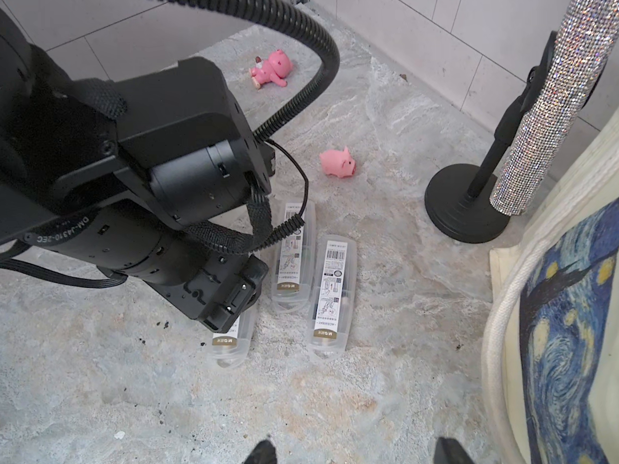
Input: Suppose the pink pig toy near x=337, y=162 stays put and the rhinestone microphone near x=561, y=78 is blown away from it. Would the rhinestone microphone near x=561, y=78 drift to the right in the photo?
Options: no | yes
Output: yes
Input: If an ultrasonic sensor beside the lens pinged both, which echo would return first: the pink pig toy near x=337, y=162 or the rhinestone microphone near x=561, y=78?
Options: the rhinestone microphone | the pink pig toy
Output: the rhinestone microphone
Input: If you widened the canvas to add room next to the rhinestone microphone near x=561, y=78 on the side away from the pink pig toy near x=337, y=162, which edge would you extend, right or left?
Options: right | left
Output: right
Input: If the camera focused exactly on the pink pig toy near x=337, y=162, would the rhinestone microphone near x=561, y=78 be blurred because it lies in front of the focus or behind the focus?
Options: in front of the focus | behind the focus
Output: in front of the focus
